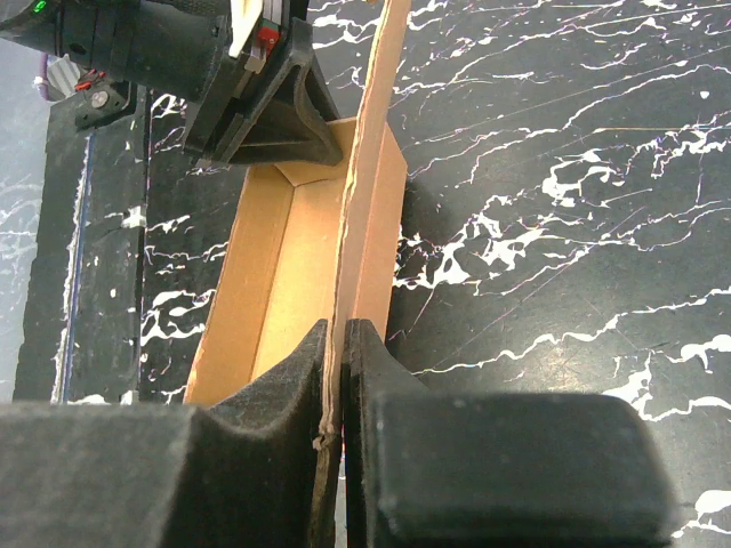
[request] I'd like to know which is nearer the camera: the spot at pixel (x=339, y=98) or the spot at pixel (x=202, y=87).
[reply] Of the two, the spot at pixel (x=339, y=98) and the spot at pixel (x=202, y=87), the one nearest the camera is the spot at pixel (x=202, y=87).
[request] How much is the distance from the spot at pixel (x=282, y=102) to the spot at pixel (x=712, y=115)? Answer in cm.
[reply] Between the spot at pixel (x=282, y=102) and the spot at pixel (x=712, y=115), the distance is 25.0 cm.
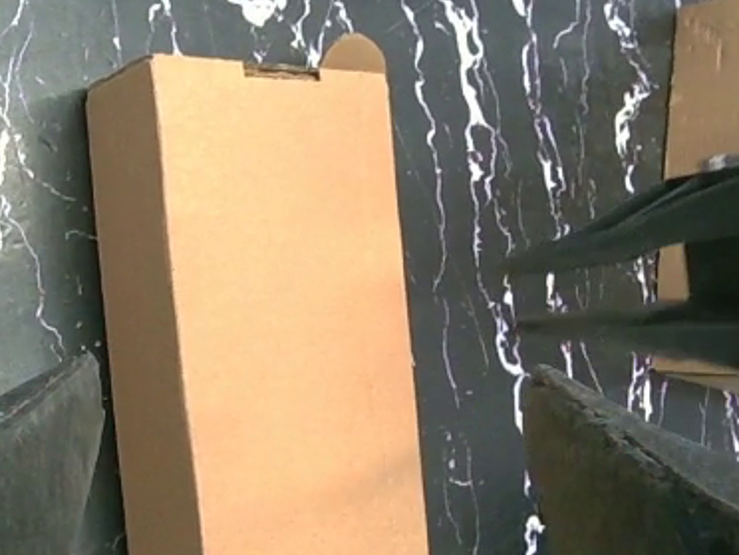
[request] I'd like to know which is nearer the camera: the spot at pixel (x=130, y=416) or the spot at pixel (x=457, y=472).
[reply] Of the two, the spot at pixel (x=130, y=416) and the spot at pixel (x=457, y=472), the one nearest the camera is the spot at pixel (x=130, y=416).
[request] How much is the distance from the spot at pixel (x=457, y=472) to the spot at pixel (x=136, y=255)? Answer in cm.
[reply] Between the spot at pixel (x=457, y=472) and the spot at pixel (x=136, y=255), the distance is 21.5 cm.
